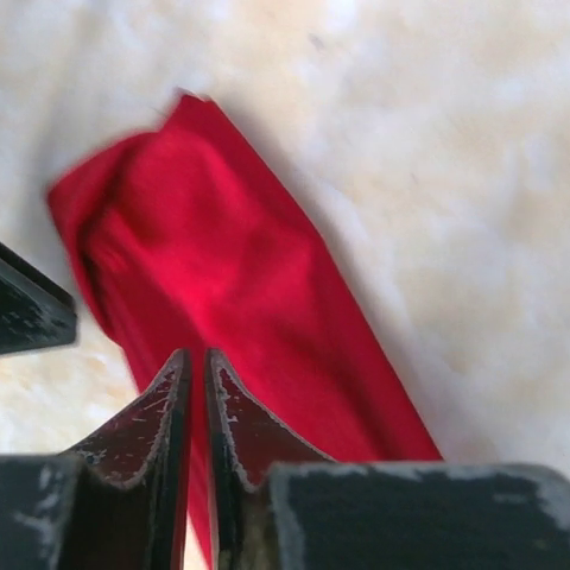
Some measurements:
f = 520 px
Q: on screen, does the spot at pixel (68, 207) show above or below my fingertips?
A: above
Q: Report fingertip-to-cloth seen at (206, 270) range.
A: 4.1 centimetres
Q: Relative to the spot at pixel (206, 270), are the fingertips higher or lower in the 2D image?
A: lower
